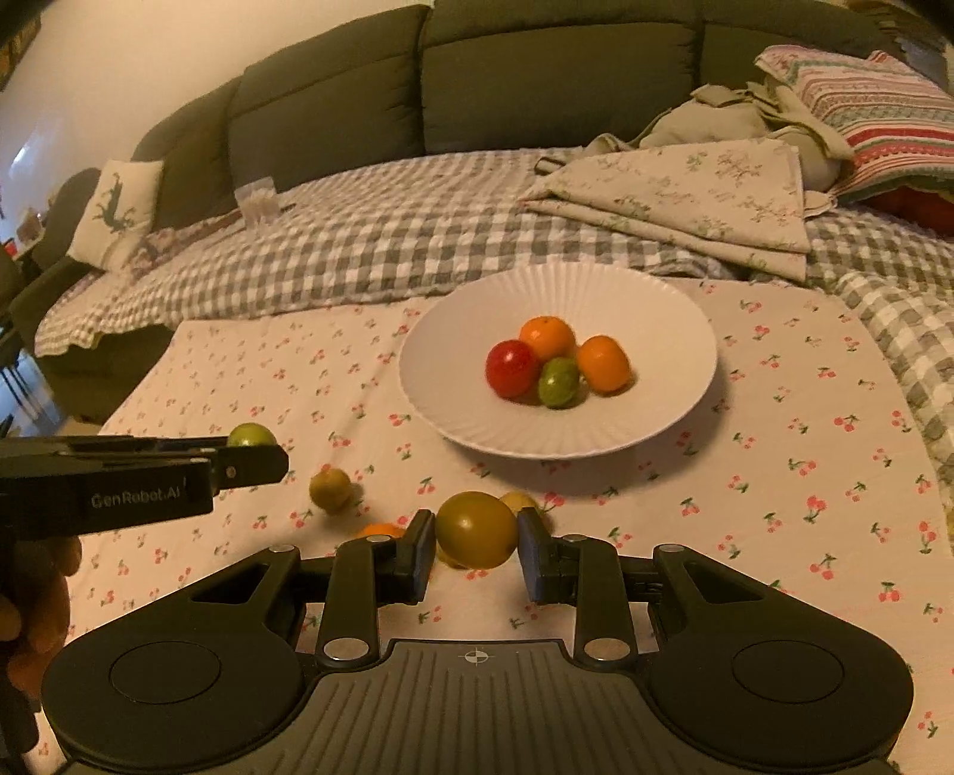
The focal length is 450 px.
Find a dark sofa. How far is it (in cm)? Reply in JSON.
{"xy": [536, 78], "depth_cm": 68.6}
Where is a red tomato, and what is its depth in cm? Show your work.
Pixel: (512, 368)
Opposite edges: (497, 395), (525, 343)
Apparent size = √((525 − 497)² + (395 − 343)²) = 59 px
True size ≈ 3.9 cm
Depth = focal length × true size / apparent size = 450 × 3.9 / 59 = 29.7 cm
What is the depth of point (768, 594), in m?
0.063
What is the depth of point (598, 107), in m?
0.668
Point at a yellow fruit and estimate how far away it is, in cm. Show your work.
Pixel: (330, 488)
Opposite edges: (321, 471), (340, 509)
Apparent size = √((340 − 321)² + (509 − 471)²) = 42 px
True size ≈ 2.6 cm
Depth = focal length × true size / apparent size = 450 × 2.6 / 42 = 27.9 cm
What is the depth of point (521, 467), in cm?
26.8
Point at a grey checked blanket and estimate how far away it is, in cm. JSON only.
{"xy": [370, 238], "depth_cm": 46.7}
